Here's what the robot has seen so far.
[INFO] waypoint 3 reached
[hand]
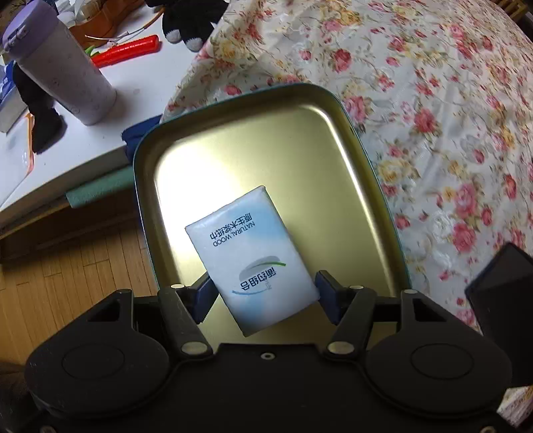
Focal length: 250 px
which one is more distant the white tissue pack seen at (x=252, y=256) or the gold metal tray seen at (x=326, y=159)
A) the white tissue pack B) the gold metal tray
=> B) the gold metal tray
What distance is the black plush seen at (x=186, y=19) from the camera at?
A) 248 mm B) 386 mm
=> A) 248 mm
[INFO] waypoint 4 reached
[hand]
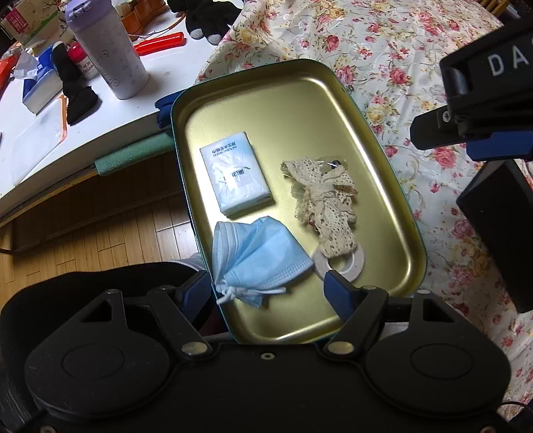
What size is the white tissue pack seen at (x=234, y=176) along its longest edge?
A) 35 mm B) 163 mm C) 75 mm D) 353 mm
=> C) 75 mm
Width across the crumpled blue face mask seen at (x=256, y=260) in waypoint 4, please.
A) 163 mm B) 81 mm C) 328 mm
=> B) 81 mm
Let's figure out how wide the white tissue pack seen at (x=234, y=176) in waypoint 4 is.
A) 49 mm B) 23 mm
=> A) 49 mm
